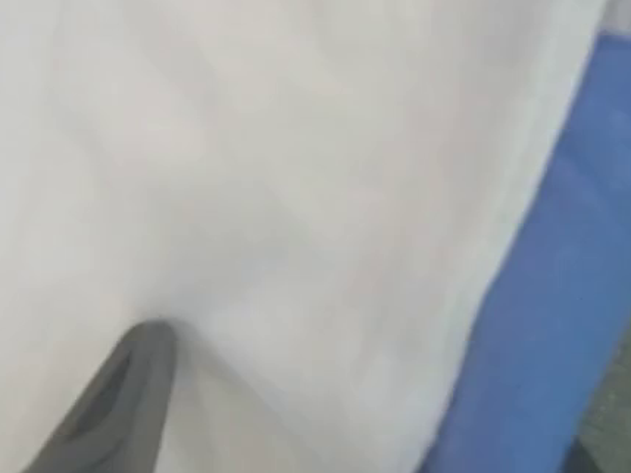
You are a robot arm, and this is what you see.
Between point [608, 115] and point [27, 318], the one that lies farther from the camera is point [27, 318].
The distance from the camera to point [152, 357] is 3.9 in.
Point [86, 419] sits 3.5 in from the camera.
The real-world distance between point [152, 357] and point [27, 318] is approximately 1.4 in.
